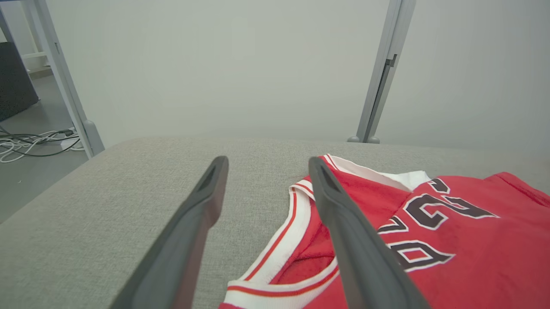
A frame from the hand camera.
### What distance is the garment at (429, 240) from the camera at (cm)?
18.2 cm

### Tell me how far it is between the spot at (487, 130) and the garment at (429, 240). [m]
0.754 m

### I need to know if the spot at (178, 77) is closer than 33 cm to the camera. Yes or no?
no

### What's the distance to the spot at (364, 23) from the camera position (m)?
0.538 m

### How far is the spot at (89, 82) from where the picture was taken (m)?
0.669 m

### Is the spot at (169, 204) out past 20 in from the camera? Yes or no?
no

